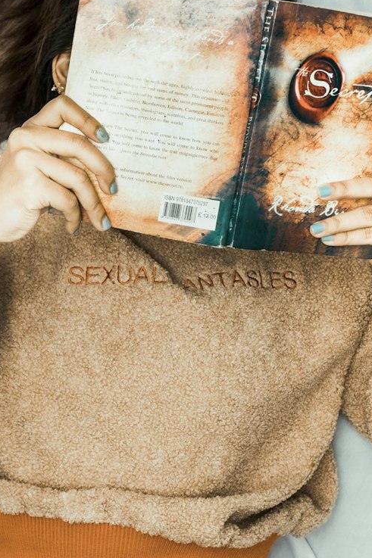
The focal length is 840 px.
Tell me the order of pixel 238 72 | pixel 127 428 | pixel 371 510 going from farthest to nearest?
1. pixel 371 510
2. pixel 127 428
3. pixel 238 72

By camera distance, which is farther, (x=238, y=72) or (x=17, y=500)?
(x=17, y=500)

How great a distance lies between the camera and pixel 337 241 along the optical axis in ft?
2.68

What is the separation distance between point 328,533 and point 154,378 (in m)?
0.41

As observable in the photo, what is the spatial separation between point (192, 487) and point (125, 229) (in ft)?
1.01

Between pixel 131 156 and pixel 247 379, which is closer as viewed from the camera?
pixel 131 156

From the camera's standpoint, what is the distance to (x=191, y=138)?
77cm

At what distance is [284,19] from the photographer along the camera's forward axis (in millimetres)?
757

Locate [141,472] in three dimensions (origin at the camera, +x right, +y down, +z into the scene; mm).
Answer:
(-51, 220, 951)

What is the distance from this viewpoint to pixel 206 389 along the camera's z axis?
37.5 inches

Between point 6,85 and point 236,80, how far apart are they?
394 millimetres

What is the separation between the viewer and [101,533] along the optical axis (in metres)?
0.95

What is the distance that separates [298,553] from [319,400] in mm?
266

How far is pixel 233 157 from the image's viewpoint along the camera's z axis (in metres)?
0.78

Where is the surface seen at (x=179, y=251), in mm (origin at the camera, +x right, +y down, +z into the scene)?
(-8, -32, 989)

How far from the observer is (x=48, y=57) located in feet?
3.29

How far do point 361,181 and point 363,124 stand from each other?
0.17 feet

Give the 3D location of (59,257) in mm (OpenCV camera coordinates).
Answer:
(-147, -24, 977)

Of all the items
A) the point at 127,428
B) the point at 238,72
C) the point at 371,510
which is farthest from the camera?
the point at 371,510

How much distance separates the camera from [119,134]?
0.77m

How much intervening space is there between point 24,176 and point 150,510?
1.31ft

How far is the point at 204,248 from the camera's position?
39.0 inches

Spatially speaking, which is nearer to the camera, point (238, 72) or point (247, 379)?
point (238, 72)
